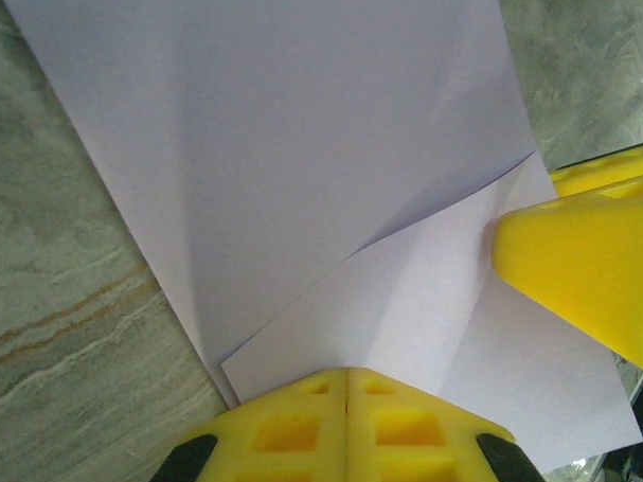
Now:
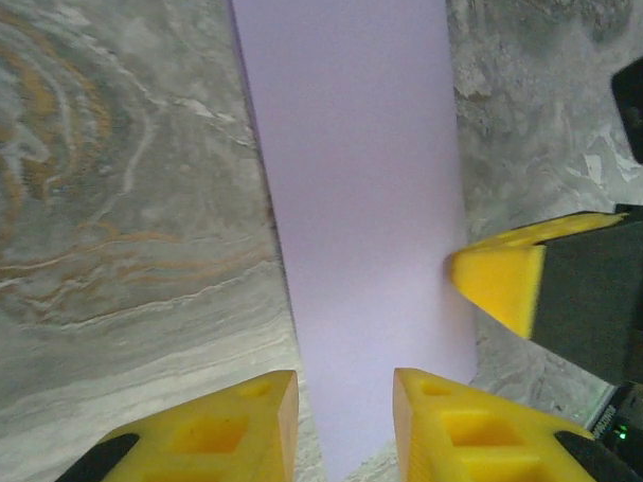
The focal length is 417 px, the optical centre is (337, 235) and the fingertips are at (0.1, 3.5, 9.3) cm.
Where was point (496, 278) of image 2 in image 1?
[591, 259]
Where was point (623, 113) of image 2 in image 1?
out of view
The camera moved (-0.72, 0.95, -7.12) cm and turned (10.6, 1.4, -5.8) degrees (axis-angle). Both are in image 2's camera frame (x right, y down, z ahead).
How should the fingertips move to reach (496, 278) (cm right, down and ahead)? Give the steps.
Match in image 1: (591, 259)
Lens distortion: small
Without the rotation = (591, 259) rotated by (-10.6, -1.4, 5.8) degrees = (578, 363)
Parallax in y = 363 - 278 = 85 px
Pixels from centre = 363 - 235 = 128 px
Depth = (focal length * move down - pixels from centre * move ahead) / parallax = (417 * 0.95 - 128 * (-7.12)) / 85 = (396.15 - (-911.36)) / 85 = 1307.51 / 85 = 15.4 cm
Right of the camera = (x - centre x) * depth / focal length = (496 - 337) * 15.4 / 417 = 5.9 cm
Down from the camera = (y - centre y) * depth / focal length = (278 - 235) * 15.4 / 417 = 1.6 cm
Offset = (right, down, depth) - fingertips = (5.9, 1.6, 15.4) - (0.1, 3.5, 9.3) = (5.8, -1.9, 6.1) cm
Between the fingers? no
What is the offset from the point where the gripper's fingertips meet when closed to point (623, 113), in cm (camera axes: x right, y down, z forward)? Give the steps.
Match in image 1: out of view, so can't triangulate
Depth by eye ≈ 17.4 cm
Right of the camera ≈ 12.1 cm
Down from the camera ≈ -5.2 cm
Offset = (right, down, depth) - fingertips = (12.1, -5.2, 17.4) - (0.1, 3.5, 9.3) = (12.0, -8.7, 8.1) cm
Between the fingers? no
